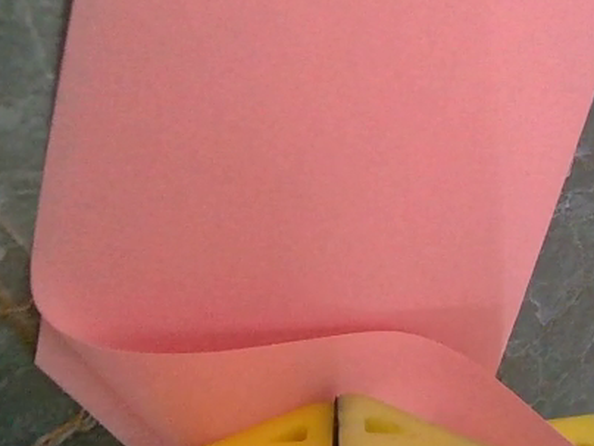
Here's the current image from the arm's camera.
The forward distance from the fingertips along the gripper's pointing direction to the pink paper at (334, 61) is 0.015 m.
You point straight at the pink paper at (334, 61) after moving 0.002 m left and 0.055 m up.
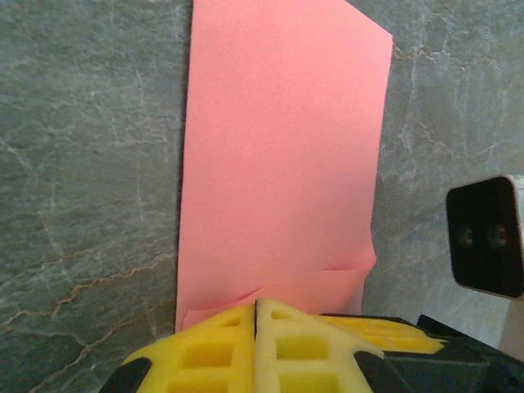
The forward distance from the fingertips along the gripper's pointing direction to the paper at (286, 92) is 0.045 m.
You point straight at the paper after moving 0.008 m right and 0.057 m up.
